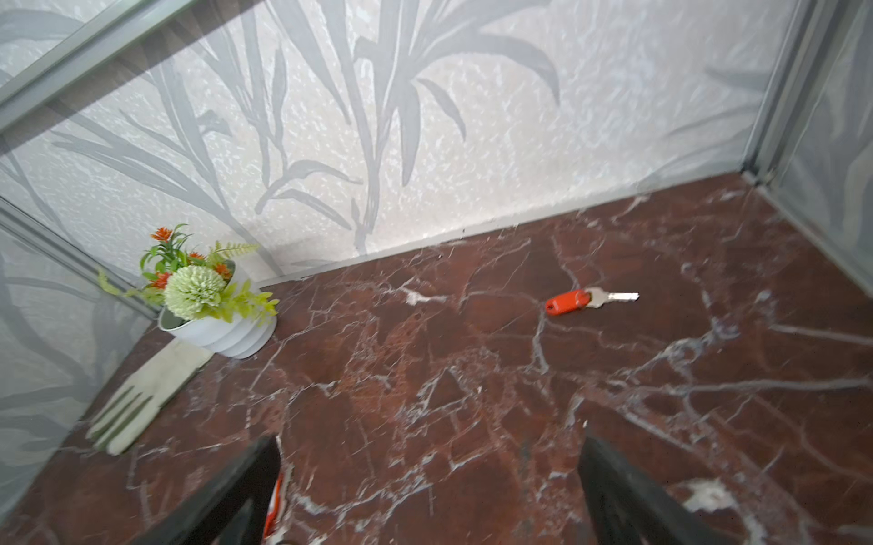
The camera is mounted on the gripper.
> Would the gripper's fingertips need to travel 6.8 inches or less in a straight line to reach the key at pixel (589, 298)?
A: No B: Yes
A
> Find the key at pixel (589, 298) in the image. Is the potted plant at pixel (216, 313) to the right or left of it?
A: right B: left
B
